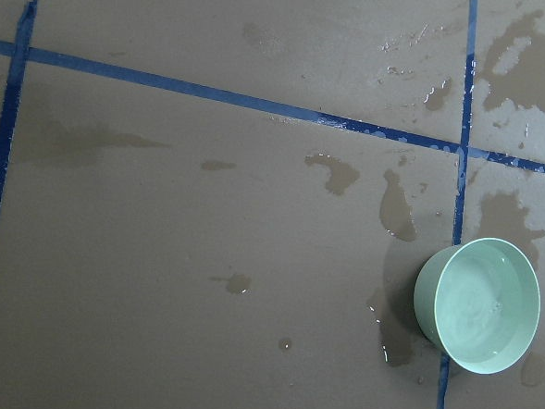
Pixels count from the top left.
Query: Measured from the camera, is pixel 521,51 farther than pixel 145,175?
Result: Yes.
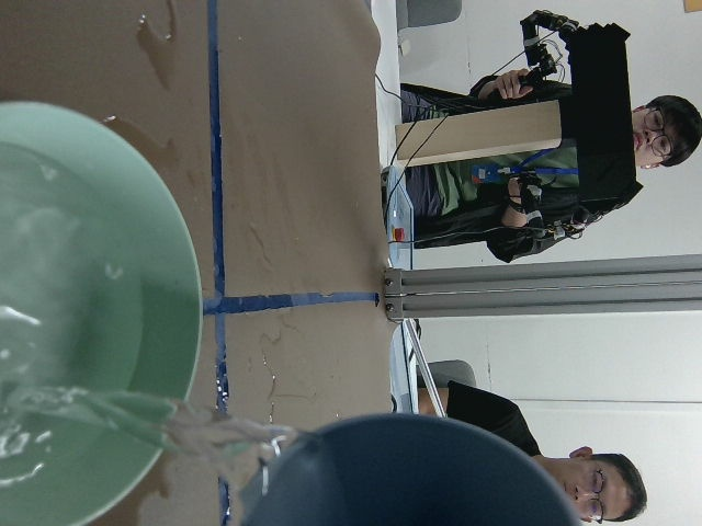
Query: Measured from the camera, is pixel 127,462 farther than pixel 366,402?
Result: No.
